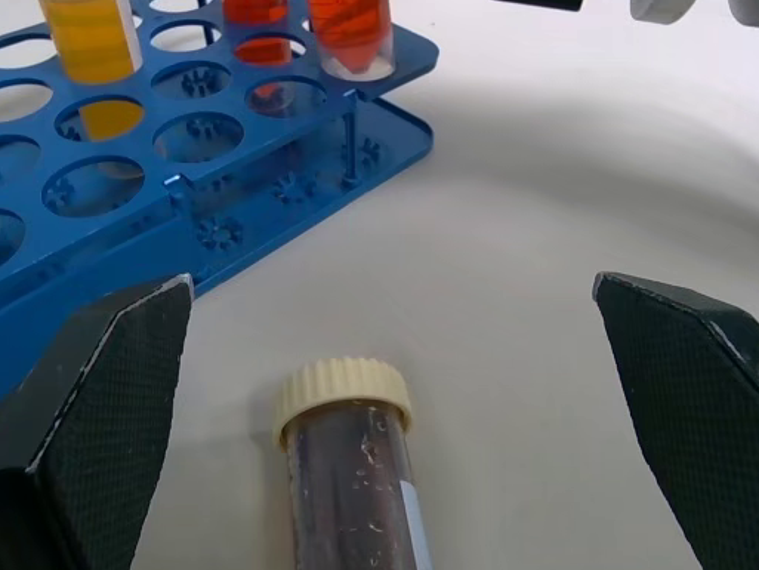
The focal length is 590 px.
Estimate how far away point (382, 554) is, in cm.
11.6
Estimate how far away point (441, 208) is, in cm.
22.5
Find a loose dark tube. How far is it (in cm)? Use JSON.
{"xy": [349, 484], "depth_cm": 12.6}
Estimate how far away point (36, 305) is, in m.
0.155
